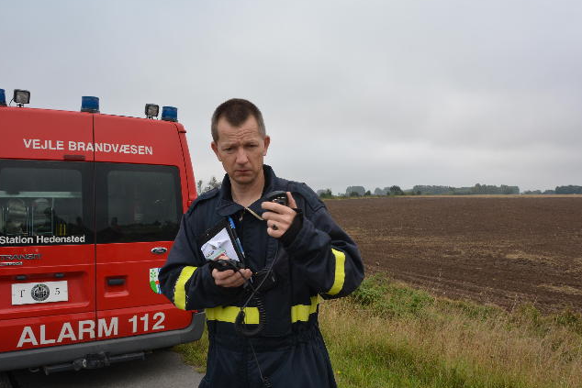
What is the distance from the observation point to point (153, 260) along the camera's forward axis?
14.4ft

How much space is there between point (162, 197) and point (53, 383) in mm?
2088

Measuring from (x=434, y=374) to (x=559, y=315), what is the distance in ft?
21.0

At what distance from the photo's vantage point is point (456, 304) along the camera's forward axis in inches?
393

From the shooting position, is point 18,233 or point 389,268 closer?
point 18,233

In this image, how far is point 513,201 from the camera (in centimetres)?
5951

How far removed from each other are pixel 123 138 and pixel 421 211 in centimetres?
4424

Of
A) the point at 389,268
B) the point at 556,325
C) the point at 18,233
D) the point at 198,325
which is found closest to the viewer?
the point at 18,233

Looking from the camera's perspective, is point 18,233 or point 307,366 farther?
point 18,233

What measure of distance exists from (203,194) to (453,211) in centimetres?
4628

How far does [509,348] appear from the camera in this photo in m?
4.79

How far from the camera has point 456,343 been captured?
4739 millimetres

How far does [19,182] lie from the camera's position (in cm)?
392

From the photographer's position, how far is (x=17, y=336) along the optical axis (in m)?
3.76

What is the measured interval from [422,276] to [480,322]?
24.8 feet

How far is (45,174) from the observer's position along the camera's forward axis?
4.02 meters

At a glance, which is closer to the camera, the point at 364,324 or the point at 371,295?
the point at 364,324

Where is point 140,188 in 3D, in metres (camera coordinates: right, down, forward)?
(-1.49, -0.05, 4.45)

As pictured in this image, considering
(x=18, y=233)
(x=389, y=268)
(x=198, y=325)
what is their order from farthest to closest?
(x=389, y=268) → (x=198, y=325) → (x=18, y=233)

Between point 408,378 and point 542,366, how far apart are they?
1379 millimetres

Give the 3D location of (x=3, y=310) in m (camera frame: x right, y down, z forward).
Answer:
(-2.40, 0.98, 3.74)

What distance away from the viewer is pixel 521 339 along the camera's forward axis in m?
5.35

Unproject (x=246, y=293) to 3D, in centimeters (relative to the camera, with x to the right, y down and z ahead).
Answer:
(-17, 39, 172)
